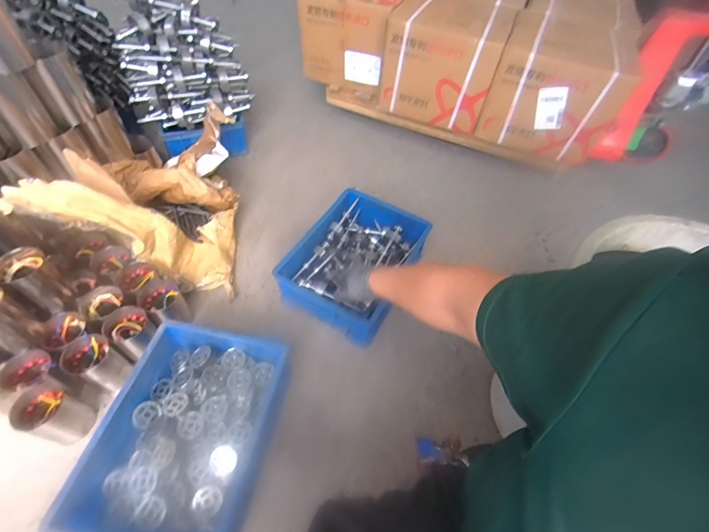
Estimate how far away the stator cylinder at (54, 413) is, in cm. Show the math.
Edges: (0, 392), (96, 421)
True size ≈ 21.6 cm
Apparent size = √((96 − 0)² + (421 − 392)²) = 100 px
Focal length ≈ 350 px
Distance from the camera = focal length × true size / apparent size = 350 × 21.6 / 100 = 75.6 cm
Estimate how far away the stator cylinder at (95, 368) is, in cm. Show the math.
Edges: (64, 346), (127, 376)
True size ≈ 16.5 cm
Apparent size = √((127 − 64)² + (376 − 346)²) = 70 px
Distance from the camera = focal length × true size / apparent size = 350 × 16.5 / 70 = 82.5 cm
